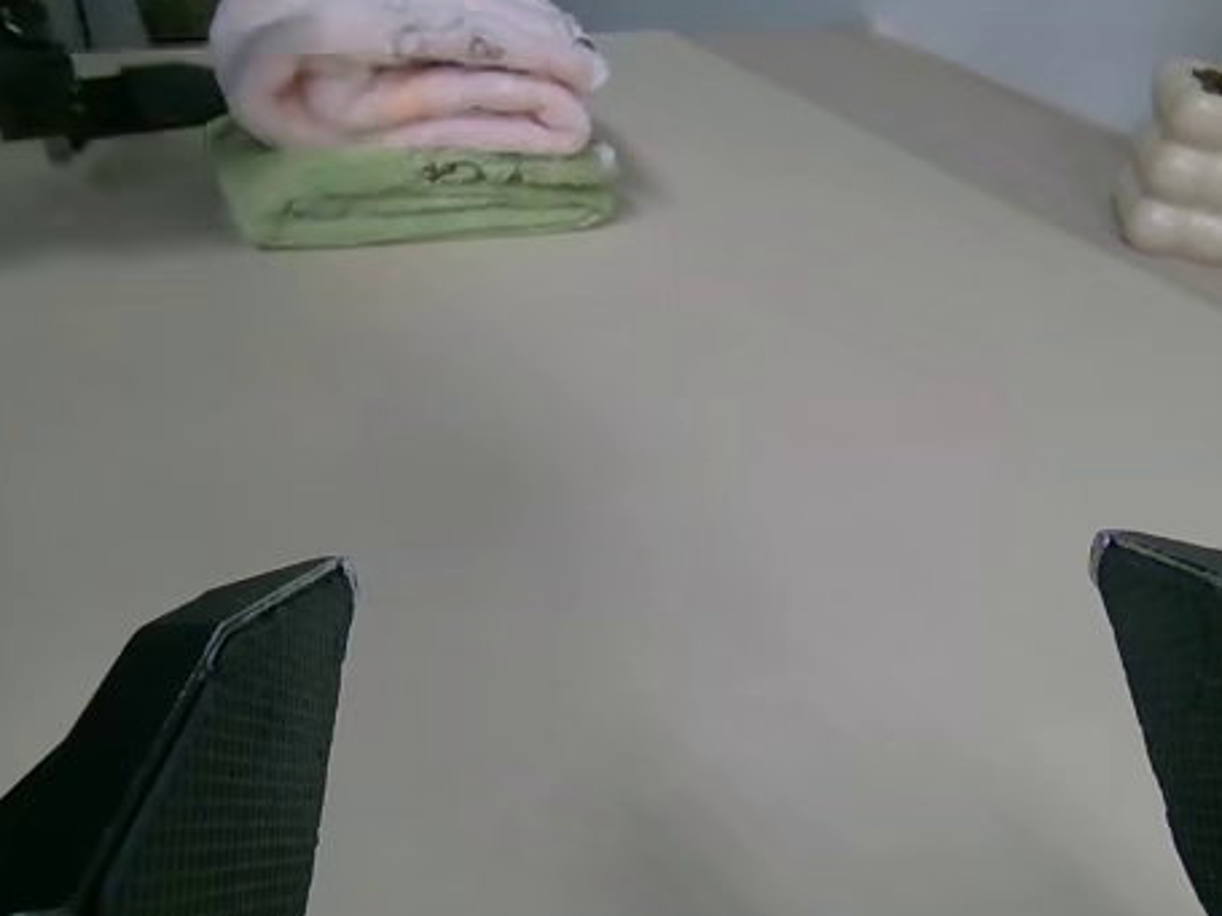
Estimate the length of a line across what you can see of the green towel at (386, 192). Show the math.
Real size ≈ 17.0 cm
Edge pixels: (221, 182), (612, 207)
Size in pixels = sqrt((612 - 221)^2 + (207 - 182)^2) = 392 px
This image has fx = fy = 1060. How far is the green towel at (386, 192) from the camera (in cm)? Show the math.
Depth = focal length * real size / size in pixels = 1060 * 17.0 / 392 = 46.0 cm
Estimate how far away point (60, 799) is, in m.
0.060
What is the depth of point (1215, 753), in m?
0.081
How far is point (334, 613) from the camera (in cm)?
9.5
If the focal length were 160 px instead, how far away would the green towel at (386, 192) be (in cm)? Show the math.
Depth = focal length * real size / size in pixels = 160 * 17.0 / 392 = 6.9 cm
